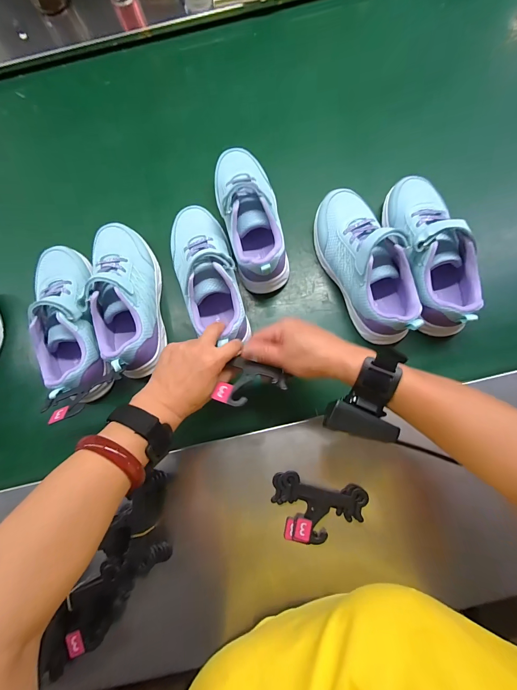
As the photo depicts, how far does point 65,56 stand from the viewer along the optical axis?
605 millimetres

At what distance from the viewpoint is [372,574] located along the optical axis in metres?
0.444

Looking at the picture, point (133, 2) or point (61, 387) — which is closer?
point (61, 387)

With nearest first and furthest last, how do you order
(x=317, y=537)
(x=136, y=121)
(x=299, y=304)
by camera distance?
(x=317, y=537) < (x=299, y=304) < (x=136, y=121)

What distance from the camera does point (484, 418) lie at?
253 mm

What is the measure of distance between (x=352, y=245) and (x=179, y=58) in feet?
1.821

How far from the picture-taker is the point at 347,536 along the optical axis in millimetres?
471

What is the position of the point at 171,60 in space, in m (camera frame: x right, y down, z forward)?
(-0.174, -0.567, 0.605)

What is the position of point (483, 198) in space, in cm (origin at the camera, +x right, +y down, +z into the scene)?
(39.7, -25.9, 53.5)

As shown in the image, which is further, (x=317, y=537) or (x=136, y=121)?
(x=136, y=121)

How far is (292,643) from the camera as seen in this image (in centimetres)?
22.5

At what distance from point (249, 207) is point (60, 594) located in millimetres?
470

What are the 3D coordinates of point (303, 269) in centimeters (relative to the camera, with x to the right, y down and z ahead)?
(7.2, -12.0, 48.4)

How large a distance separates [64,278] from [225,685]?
484 mm

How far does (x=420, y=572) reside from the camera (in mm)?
421

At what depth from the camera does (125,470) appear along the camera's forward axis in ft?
0.904

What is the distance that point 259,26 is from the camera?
1.970 ft

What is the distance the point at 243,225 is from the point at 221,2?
518mm

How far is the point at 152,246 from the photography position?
0.496 metres

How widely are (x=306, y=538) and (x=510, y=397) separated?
45.5cm

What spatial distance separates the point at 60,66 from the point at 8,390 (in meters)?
0.634

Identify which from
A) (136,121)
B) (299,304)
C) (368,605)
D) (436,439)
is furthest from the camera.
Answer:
(136,121)

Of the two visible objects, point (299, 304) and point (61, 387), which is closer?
point (61, 387)
